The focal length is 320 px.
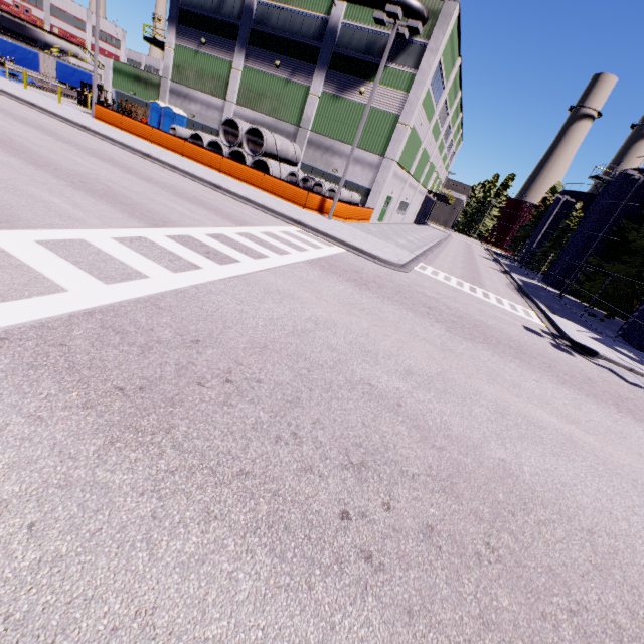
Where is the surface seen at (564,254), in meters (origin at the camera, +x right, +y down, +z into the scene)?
(26.49, -7.44, 35.25)

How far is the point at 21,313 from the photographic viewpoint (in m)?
4.02

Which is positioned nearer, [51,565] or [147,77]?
[51,565]

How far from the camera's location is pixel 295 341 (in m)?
5.73

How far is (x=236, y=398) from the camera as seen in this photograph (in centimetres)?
399

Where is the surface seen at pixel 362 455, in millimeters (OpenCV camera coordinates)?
(491, 1608, 3883)

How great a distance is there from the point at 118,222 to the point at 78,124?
17801mm

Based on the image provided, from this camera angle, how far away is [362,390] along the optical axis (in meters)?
5.09

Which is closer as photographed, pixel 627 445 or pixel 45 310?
pixel 45 310

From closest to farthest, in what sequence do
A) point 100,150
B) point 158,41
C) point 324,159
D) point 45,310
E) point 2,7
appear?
point 45,310
point 100,150
point 324,159
point 158,41
point 2,7

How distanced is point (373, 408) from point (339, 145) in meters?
27.3

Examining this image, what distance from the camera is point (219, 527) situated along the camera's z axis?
264 centimetres

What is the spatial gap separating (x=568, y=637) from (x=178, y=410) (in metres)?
4.20

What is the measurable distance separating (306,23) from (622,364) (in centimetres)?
3127

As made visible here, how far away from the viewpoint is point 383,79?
80.1 feet

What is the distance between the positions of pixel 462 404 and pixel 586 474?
2.07 meters

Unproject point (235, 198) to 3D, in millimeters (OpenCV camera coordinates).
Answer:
(-4313, -6179, 16141)

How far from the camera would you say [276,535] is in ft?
8.96

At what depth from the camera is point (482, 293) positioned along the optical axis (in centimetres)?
1688

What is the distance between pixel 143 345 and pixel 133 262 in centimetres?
285

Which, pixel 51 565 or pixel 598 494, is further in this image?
pixel 598 494

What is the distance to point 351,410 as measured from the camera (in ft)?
15.0

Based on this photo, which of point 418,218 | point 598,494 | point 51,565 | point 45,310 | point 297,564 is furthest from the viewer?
point 418,218
